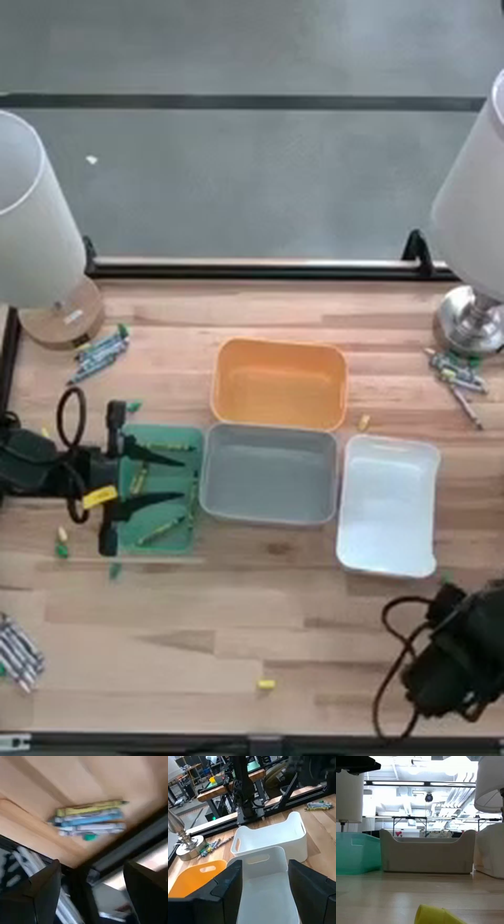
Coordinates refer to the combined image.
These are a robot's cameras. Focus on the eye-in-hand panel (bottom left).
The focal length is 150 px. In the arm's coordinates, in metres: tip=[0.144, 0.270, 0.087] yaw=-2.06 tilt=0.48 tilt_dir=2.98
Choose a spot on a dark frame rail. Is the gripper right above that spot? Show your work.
Dark frame rail: at (143, 840)
Spot straight below the gripper: (75, 793)
Gap right in the image ≈ 0.106 m
Gap up in the image ≈ -0.085 m
Image right, in the arm's axes = (cos(yaw), sin(yaw)) = (cos(-2.06), sin(-2.06)) = (-0.470, -0.883)
Image up, in the arm's axes = (-sin(yaw), cos(yaw)) = (0.883, -0.470)
Move = gap right × image right + gap up × image up = 0.106 × (-0.470, -0.883) + (-0.085) × (0.883, -0.470) = (-0.125, -0.054) m
Target = tip + move = (0.144, 0.270) + (-0.125, -0.054) = (0.019, 0.216) m
Distance to move = √((-0.125)² + (-0.054)²) = 0.136 m
Lined up (within 0.02 m)? 0.136 ≥ 0.02, so no
